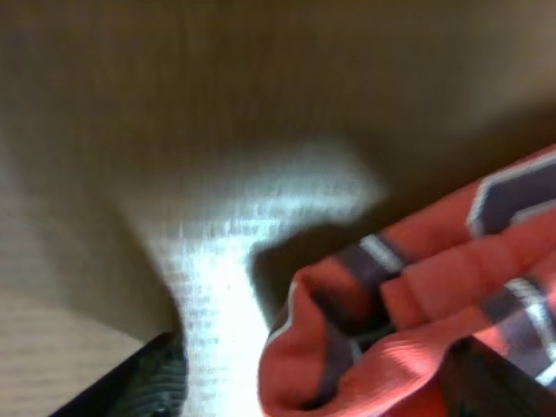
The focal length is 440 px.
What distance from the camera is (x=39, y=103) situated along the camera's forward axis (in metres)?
0.075

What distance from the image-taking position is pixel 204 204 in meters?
0.087

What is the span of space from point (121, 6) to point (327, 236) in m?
0.057

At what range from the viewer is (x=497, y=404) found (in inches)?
2.60

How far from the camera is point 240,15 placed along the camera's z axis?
7.1cm

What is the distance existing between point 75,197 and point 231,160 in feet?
0.097

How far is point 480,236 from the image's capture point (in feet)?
0.281

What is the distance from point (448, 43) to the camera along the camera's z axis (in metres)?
0.076

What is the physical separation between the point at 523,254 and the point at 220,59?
6.8 cm

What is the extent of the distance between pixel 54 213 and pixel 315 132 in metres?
0.051

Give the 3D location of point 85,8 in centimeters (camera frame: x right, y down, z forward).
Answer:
(-3.0, -3.1, 6.9)

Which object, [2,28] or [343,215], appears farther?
[343,215]

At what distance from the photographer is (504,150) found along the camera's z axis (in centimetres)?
8.7

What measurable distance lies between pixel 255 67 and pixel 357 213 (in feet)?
0.119

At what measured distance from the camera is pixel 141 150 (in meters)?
0.080

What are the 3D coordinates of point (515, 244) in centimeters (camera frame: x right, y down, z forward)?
(4.7, 0.7, 8.3)

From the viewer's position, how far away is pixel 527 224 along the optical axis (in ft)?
0.274

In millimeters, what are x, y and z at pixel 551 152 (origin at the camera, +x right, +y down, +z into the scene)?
(56, -11, 84)

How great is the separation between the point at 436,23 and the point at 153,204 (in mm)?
62

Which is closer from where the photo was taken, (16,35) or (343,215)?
(16,35)
